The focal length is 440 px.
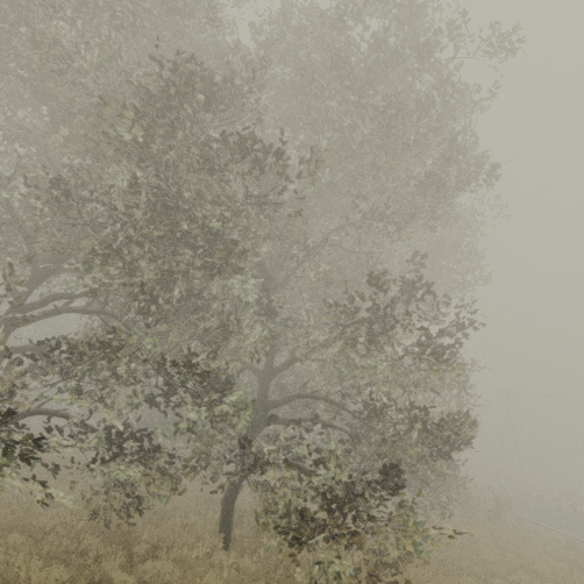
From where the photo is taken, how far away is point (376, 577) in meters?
7.80

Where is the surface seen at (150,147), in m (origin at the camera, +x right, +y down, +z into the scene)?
(-2.45, -2.52, 8.50)

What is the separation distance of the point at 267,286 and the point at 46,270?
207 inches

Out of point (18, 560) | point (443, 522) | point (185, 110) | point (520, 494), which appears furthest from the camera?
point (520, 494)

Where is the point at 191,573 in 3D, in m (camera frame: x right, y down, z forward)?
(-2.23, 6.40, 9.56)

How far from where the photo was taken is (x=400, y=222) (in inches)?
476

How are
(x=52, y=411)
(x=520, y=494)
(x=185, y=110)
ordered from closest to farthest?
(x=185, y=110) → (x=52, y=411) → (x=520, y=494)

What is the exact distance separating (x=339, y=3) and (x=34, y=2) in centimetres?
632

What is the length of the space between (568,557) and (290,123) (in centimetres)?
1979

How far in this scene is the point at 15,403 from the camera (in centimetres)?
864

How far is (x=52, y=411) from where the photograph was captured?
1052cm

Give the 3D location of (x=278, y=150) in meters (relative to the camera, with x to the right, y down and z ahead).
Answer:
(-0.17, -2.50, 8.25)

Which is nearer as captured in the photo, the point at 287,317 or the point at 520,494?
the point at 287,317

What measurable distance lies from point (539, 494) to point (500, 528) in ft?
63.1

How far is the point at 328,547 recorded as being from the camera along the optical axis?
7830 millimetres

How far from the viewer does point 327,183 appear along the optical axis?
13.7 meters

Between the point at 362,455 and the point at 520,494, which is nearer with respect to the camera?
the point at 362,455

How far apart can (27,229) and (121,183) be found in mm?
4266

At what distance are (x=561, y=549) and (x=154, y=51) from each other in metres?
23.6

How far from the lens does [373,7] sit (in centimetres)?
1069

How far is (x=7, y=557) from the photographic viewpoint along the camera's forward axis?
8.93 m

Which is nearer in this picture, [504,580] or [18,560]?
[18,560]
